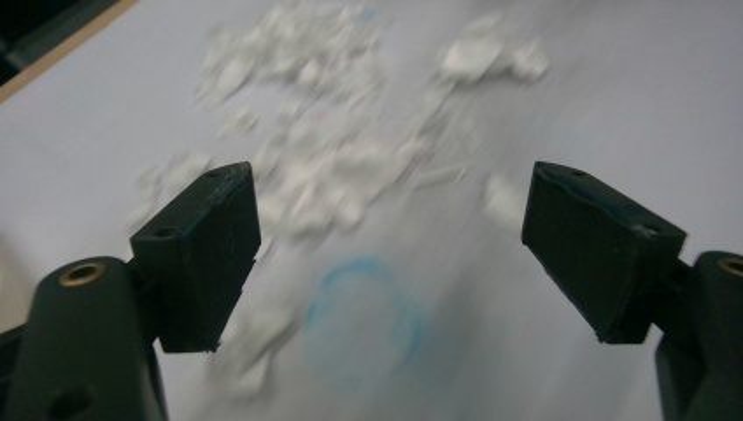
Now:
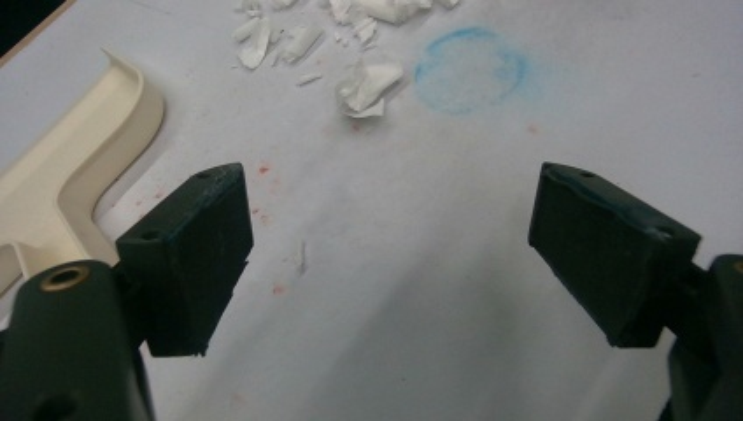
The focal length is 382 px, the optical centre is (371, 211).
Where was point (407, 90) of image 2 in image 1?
[297, 335]
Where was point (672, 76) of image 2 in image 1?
[565, 369]
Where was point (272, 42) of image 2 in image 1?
hidden
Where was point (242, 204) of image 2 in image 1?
on the gripper
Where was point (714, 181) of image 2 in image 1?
out of view
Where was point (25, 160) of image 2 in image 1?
out of view
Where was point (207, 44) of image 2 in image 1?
[98, 220]
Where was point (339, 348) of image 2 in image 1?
out of view
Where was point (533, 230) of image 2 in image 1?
on the gripper
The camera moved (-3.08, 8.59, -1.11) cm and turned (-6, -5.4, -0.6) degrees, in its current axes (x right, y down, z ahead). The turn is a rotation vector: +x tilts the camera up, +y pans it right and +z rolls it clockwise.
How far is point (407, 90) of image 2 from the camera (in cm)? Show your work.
In image 1: (297, 335)
Lens distortion: small
Corrected for the turn = (297, 335) rotated by (6, 5.4, 0.6) degrees = (334, 290)
Disparity in y = 290 - 90 = 200 px
Pixels from centre = 290 - 211 = 79 px
Depth = (focal length * move down - pixels from centre * move ahead) / disparity = (382 * 8.59 - 79 * (-1.11)) / 200 = (3281.38 - (-87.69)) / 200 = 3369.07 / 200 = 16.8 cm
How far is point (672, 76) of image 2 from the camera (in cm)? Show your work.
In image 1: (565, 369)
Lens distortion: small
Corrected for the turn = (565, 369) rotated by (6, 5.4, 0.6) degrees = (603, 333)
Disparity in y = 333 - 76 = 257 px
Pixels from centre = 333 - 211 = 122 px
Depth = (focal length * move down - pixels from centre * move ahead) / disparity = (382 * 8.59 - 122 * (-1.11)) / 257 = (3281.38 - (-135.42)) / 257 = 3416.8 / 257 = 13.3 cm
